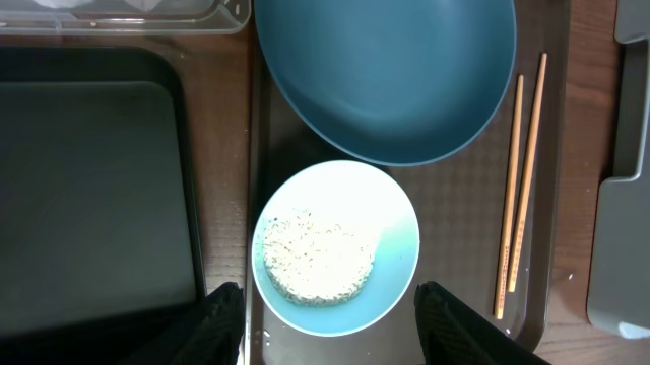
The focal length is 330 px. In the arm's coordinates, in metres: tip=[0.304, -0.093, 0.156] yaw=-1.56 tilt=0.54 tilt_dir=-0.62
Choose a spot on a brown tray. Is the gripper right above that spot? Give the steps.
Brown tray: at (454, 188)
Going straight down, the gripper lands at: (260, 228)
Offset right in the image: about 0.181 m
Offset up in the image: about 0.024 m
Image right, in the arm's axes = (cos(yaw), sin(yaw)) = (cos(-1.56), sin(-1.56)) = (0.011, -1.000)
Image up, in the arm's axes = (-sin(yaw), cos(yaw)) = (1.000, 0.011)
Move = offset right * image right + offset up * image up = 0.181 * (0.011, -1.000) + 0.024 * (1.000, 0.011) = (0.026, -0.181) m
Target = tip + move = (0.304, -0.093) + (0.026, -0.181) = (0.330, -0.274) m
Distance to move = sqrt(0.026^2 + (-0.181)^2) = 0.183 m
Lined up (within 0.02 m)? 0.183 >= 0.02, so no
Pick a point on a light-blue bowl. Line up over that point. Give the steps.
Light-blue bowl: at (343, 189)
Going straight down, the gripper lands at: (260, 228)
Offset right in the image: about 0.067 m
Offset up in the image: about 0.024 m
Image right, in the arm's axes = (cos(yaw), sin(yaw)) = (cos(-1.56), sin(-1.56)) = (0.011, -1.000)
Image up, in the arm's axes = (-sin(yaw), cos(yaw)) = (1.000, 0.011)
Move = offset right * image right + offset up * image up = 0.067 * (0.011, -1.000) + 0.024 * (1.000, 0.011) = (0.025, -0.067) m
Target = tip + move = (0.304, -0.093) + (0.025, -0.067) = (0.329, -0.160) m
Distance to move = sqrt(0.025^2 + (-0.067)^2) = 0.072 m
Lined up before moving (within 0.02 m)? 0.072 >= 0.02, so no
